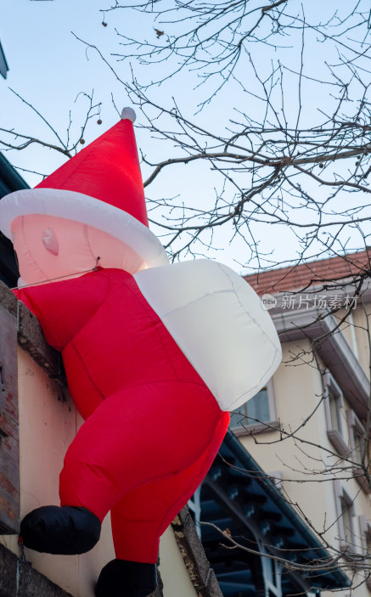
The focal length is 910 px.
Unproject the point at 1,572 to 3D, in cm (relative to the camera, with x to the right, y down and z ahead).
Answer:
(-72, 107, 355)

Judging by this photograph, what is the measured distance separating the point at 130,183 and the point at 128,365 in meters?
1.19

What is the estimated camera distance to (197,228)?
6.06 m

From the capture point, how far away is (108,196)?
476cm

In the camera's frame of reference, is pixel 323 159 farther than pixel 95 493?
Yes

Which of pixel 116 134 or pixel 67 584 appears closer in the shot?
pixel 67 584

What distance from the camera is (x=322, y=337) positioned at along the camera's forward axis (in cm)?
627

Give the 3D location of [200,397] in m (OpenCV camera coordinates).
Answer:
(0.07, 0.46, 4.26)

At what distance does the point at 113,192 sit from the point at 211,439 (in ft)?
4.61

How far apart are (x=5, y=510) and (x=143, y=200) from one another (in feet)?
6.73

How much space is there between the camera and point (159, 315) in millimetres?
4331

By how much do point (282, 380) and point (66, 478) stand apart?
1307 centimetres

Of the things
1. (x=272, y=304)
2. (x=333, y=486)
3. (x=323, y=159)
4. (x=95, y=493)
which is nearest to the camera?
(x=95, y=493)

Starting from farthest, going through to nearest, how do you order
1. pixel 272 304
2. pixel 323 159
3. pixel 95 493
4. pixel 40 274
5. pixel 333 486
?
pixel 333 486 > pixel 272 304 > pixel 323 159 > pixel 40 274 > pixel 95 493

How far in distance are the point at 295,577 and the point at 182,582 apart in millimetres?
5572

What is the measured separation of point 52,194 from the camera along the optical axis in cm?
451

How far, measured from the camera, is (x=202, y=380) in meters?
4.28

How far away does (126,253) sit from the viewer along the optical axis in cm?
462

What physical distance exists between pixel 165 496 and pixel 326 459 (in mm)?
12195

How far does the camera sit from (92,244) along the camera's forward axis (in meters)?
4.57

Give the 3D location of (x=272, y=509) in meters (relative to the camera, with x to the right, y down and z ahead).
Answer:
(0.99, 2.38, 10.28)

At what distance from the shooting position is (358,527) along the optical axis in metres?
17.2

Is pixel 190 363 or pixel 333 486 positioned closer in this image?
pixel 190 363
